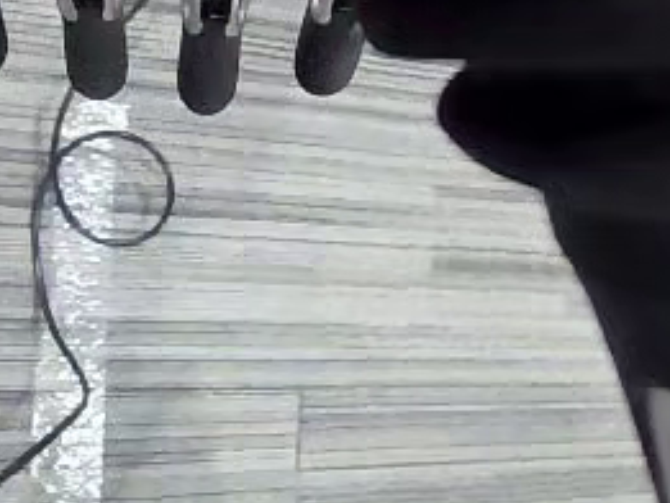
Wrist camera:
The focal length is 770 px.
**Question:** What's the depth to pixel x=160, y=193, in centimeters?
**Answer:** 66.9 cm

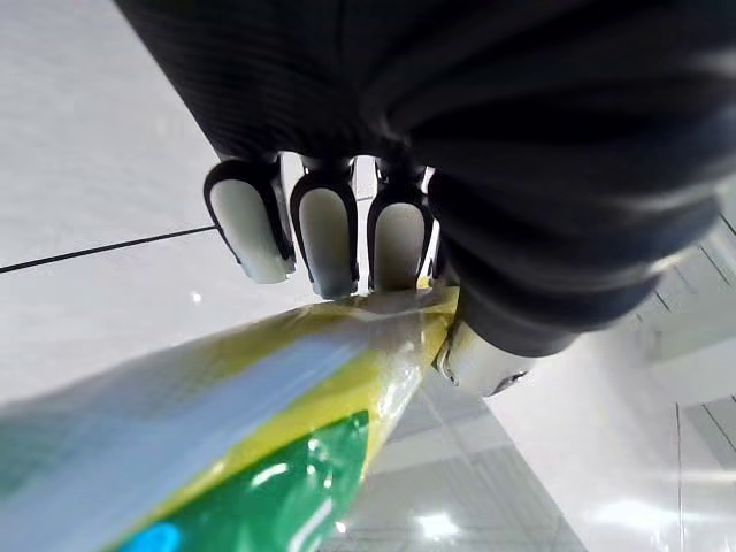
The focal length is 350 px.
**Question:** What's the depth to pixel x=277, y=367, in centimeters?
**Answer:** 7.3 cm

